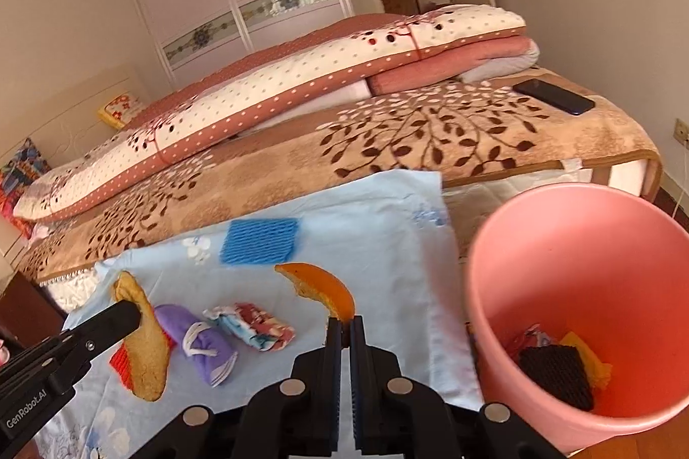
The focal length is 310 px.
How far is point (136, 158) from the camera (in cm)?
63.7
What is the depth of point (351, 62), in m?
0.504
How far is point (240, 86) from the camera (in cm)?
55.8
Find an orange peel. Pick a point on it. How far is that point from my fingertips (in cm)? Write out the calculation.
Where the fingertips would meet: pixel (348, 335), depth: about 12.9 cm
Orange peel: pixel (321, 292), depth: about 12.9 cm
Ahead = object depth - fingertip depth = 12.9 - 12.9 = 0.0 cm
Right of the fingertips: about -1.1 cm
Down from the fingertips: about -1.8 cm
Straight-line distance = sqrt(ahead^2 + right^2 + down^2) = sqrt(0.0^2 + (-1.1)^2 + (-1.8)^2) = 2.1 cm
